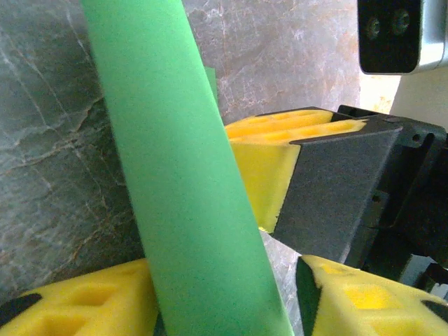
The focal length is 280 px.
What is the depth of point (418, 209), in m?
0.105
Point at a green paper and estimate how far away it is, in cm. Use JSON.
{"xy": [215, 286], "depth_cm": 6.3}
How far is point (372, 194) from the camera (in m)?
0.103
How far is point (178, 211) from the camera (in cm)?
6.3
